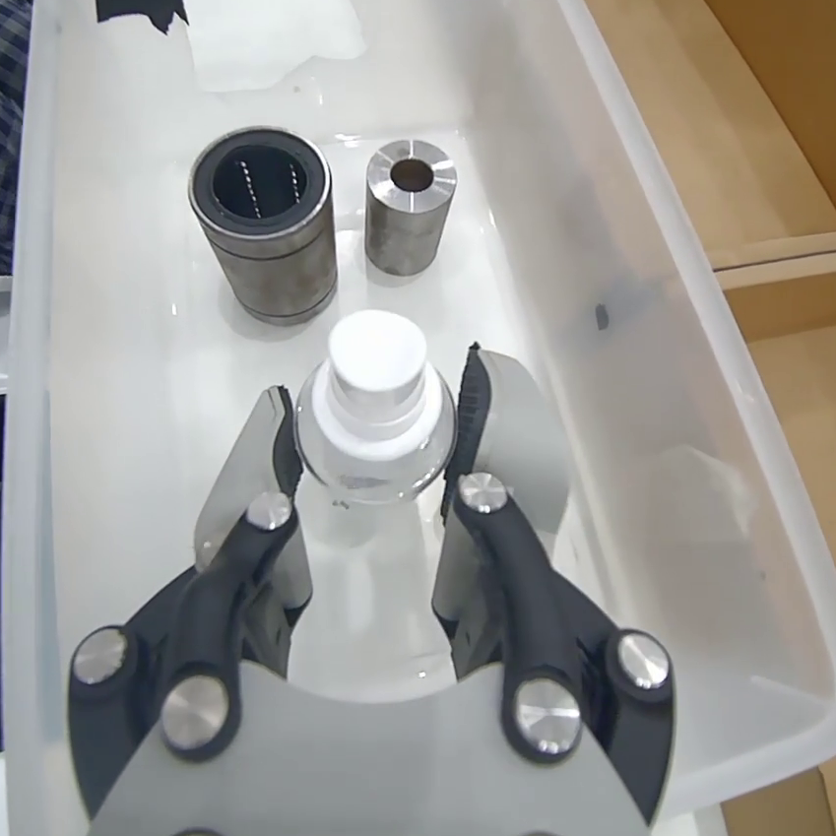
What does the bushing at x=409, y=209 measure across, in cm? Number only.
3.5

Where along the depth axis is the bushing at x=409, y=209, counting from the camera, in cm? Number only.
19.1

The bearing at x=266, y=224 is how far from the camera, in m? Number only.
0.163

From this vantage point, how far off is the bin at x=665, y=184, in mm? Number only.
142

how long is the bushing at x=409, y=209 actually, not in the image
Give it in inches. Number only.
2.4

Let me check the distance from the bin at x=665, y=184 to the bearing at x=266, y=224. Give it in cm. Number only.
13.2

